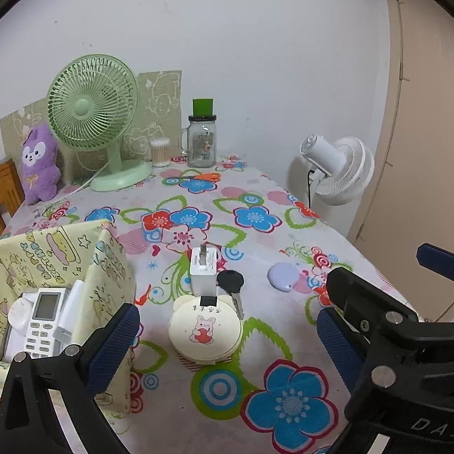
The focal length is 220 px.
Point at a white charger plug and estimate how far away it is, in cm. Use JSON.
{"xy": [203, 270], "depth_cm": 21.2}
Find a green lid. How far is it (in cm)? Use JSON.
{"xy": [202, 107], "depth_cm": 45.1}
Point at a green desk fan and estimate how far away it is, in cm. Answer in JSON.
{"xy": [92, 104], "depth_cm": 28.1}
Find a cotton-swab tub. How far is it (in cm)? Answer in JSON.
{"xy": [160, 152], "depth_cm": 53.4}
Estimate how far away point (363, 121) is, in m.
0.792
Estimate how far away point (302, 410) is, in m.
0.140
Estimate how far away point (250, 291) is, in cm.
24.6
